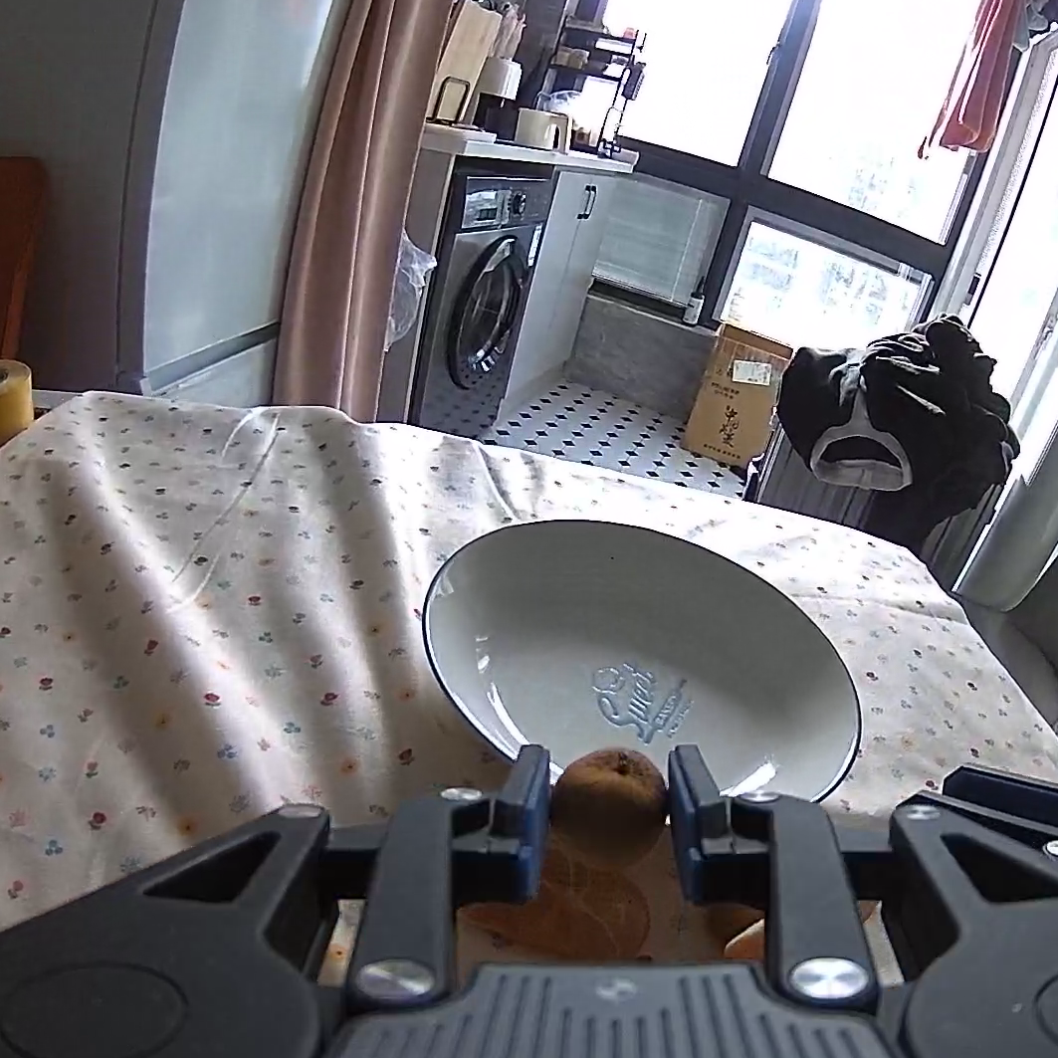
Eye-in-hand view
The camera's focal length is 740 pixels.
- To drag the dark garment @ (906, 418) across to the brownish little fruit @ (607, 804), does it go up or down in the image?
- down
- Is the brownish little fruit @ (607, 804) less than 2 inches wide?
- yes
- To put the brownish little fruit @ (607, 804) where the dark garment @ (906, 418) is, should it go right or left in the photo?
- right
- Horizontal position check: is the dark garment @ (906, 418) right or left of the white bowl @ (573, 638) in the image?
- right
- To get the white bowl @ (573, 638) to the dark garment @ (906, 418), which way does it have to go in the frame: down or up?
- up
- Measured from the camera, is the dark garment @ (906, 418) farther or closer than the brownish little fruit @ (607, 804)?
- farther
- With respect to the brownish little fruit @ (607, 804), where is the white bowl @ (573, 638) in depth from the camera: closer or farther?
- farther
